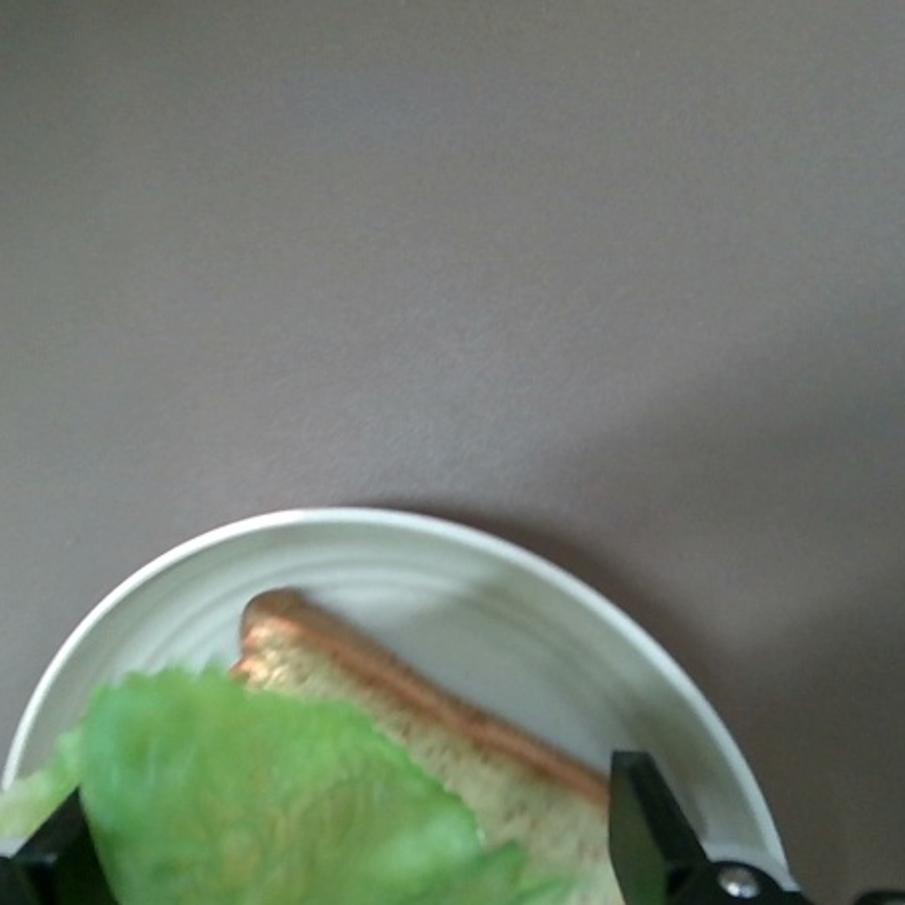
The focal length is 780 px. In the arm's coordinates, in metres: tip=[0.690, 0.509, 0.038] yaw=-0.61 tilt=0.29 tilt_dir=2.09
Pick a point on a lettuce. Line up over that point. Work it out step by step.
Lettuce: at (266, 815)
Going straight down, the gripper lands at: (390, 769)
Error right in the image ≈ -0.010 m
Error up in the image ≈ 0.004 m
Image right, in the arm's axes = (cos(yaw), sin(yaw)) = (cos(-0.61), sin(-0.61)) = (0.820, -0.573)
Image up, in the arm's axes = (-sin(yaw), cos(yaw)) = (0.573, 0.820)
Move = error right × image right + error up × image up = -0.010 × (0.820, -0.573) + 0.004 × (0.573, 0.820) = (-0.006, 0.009) m
New position = tip + move = (0.690, 0.509) + (-0.006, 0.009) = (0.684, 0.518) m
Length of the move = √((-0.006)² + 0.009²) = 0.011 m
Lined up before the move (within 0.02 m)? 0.011 < 0.02, so yes
